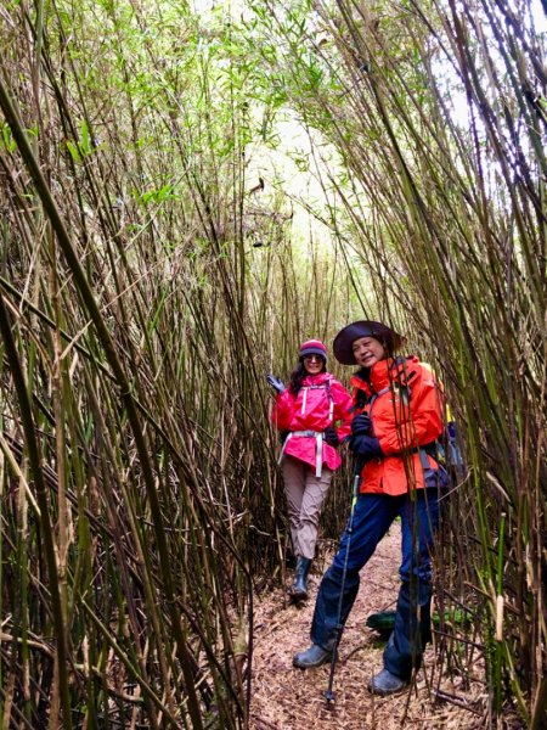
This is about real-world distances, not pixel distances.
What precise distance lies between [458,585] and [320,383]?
4.97 ft

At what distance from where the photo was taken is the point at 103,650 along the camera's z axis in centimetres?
117

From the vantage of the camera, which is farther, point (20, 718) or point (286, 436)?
point (286, 436)

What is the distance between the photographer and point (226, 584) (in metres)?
3.40

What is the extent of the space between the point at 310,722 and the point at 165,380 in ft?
4.46

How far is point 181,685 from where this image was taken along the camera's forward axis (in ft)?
5.18

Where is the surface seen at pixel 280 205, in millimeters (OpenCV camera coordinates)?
(38, -909, 3701)

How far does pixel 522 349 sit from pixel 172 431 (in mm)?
680

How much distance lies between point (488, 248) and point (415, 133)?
273mm

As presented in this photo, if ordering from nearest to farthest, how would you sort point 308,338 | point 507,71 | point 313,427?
1. point 507,71
2. point 313,427
3. point 308,338

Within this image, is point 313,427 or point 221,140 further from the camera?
point 313,427

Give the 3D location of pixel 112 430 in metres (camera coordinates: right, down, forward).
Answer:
(-0.27, 0.11, 1.09)

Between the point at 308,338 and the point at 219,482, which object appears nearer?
the point at 219,482

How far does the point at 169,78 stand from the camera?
2090 millimetres

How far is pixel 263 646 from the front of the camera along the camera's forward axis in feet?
9.33

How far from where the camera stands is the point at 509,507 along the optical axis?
1.32m

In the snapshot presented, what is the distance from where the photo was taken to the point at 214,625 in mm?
1991

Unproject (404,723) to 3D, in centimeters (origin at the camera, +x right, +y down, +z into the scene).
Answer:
(40, 111, 201)

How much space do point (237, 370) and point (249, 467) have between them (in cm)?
49

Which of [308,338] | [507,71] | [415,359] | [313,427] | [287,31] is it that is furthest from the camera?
[308,338]

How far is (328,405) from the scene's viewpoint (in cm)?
353

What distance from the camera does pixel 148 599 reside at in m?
0.93

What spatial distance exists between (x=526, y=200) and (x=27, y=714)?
48.6 inches
